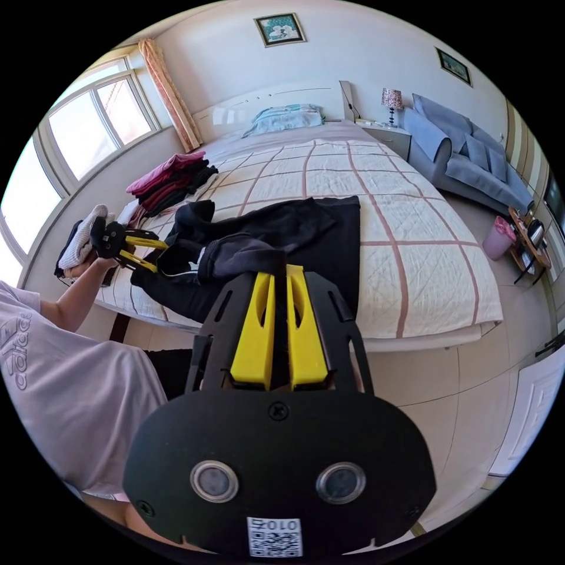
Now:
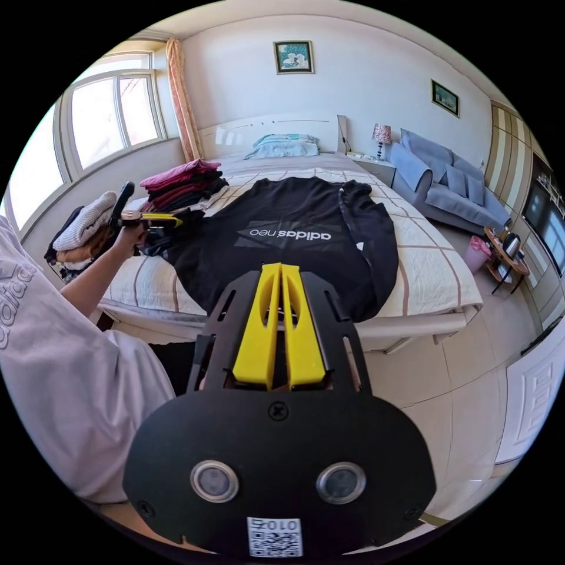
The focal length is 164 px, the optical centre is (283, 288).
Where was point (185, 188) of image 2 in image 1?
[167, 187]
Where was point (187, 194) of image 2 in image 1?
[171, 193]
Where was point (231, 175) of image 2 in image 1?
[224, 159]
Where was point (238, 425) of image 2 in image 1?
on the gripper
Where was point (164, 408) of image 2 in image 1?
on the gripper
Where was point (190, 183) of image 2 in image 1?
[171, 182]
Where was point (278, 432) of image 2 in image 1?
on the gripper
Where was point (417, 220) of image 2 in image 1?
[433, 201]
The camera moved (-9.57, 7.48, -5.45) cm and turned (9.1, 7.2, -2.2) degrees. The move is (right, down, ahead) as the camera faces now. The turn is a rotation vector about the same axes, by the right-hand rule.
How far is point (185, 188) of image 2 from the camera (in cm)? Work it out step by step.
Match in image 1: (167, 187)
Lens distortion: too large to triangulate
Depth ≈ 53.7 cm
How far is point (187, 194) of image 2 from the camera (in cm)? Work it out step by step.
Match in image 1: (171, 193)
Lens distortion: too large to triangulate
Depth ≈ 56.0 cm
